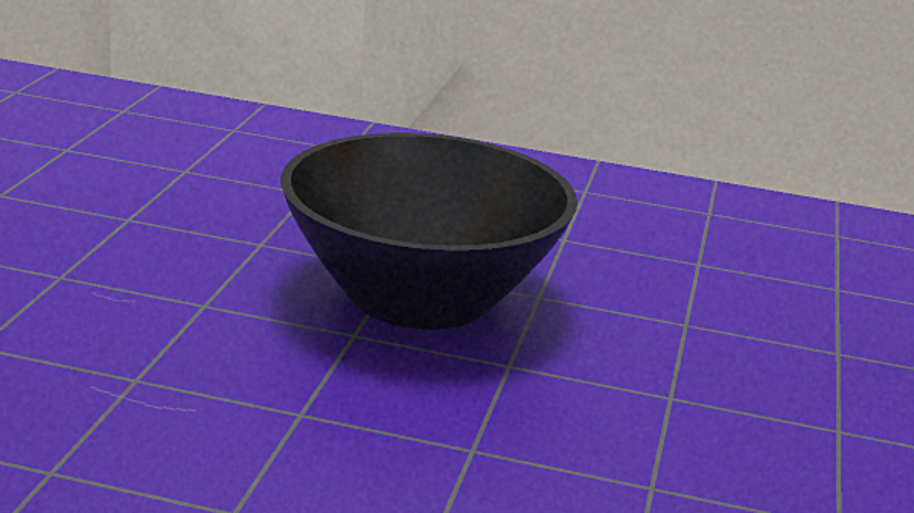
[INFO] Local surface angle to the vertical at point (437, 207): 34°
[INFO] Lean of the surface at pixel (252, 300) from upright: 90°
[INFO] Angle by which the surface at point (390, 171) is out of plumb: 29°
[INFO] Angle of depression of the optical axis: 25°
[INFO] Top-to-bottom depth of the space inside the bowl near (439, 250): 1.4 in
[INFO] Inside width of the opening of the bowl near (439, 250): 3.4 in
